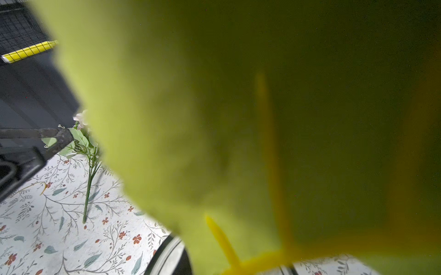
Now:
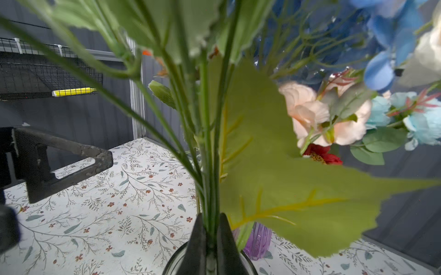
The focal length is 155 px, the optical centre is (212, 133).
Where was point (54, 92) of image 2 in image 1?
[4, 57]
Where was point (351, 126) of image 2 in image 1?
out of view
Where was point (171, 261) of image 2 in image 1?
[152, 263]
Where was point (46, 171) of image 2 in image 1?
moved
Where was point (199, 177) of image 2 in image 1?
moved
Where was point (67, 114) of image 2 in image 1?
[49, 83]
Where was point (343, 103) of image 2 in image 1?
out of view
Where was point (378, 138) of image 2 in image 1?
out of view
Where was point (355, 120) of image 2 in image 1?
out of view
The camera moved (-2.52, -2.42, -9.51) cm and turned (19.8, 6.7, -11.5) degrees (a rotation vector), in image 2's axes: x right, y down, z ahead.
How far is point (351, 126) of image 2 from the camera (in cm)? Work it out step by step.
In image 1: out of view, so can't triangulate
Estimated depth ≈ 17.1 cm
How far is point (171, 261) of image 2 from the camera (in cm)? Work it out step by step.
In image 1: (152, 263)
Lens distortion: small, but non-square pixels can throw off triangulation
Estimated depth ≈ 16.0 cm
